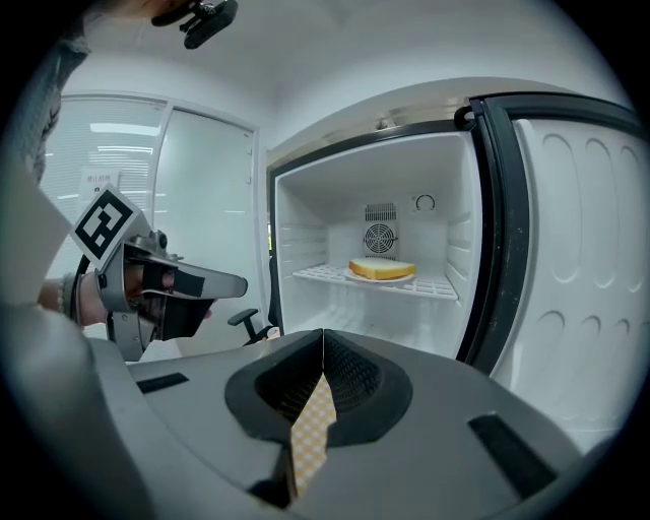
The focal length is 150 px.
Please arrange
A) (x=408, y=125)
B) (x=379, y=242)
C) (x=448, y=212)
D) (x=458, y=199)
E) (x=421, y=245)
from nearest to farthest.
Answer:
(x=408, y=125) → (x=458, y=199) → (x=448, y=212) → (x=421, y=245) → (x=379, y=242)

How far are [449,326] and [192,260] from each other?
1.517 metres

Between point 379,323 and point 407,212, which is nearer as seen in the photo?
point 407,212

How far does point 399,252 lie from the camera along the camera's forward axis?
15.25 inches

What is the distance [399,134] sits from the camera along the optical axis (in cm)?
17.2

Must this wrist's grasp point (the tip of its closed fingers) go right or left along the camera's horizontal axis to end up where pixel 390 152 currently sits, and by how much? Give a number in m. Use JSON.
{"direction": "right", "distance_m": 0.110}

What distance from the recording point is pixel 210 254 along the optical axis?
1139 millimetres

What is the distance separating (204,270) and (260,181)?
1.655 metres

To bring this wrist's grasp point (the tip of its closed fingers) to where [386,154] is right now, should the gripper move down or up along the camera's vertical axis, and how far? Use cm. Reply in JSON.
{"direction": "up", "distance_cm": 22.0}

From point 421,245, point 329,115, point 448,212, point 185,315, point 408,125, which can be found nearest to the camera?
point 185,315

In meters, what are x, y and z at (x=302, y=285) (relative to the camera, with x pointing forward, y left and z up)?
(0.417, 0.063, -0.076)

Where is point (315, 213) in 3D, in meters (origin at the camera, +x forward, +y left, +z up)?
(0.444, 0.028, 0.131)

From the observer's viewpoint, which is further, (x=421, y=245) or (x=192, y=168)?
(x=192, y=168)

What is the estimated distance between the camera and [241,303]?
1.383 metres

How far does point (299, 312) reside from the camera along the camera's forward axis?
413 mm

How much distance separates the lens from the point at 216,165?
43.06 inches

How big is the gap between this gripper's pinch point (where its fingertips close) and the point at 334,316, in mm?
395

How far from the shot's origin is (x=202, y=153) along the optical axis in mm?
967

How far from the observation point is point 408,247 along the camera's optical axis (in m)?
0.372

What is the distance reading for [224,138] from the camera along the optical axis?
109.7 cm

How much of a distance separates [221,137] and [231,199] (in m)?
0.635

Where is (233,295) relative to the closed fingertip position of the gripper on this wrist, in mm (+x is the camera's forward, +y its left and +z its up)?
(36, 88, 15)

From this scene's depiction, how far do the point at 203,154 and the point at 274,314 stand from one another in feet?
4.904

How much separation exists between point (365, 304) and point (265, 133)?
199.4cm

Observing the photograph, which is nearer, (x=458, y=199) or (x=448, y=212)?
(x=458, y=199)

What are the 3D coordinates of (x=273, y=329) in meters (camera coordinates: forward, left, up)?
(1.006, 0.363, -0.508)

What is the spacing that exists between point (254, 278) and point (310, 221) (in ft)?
4.328
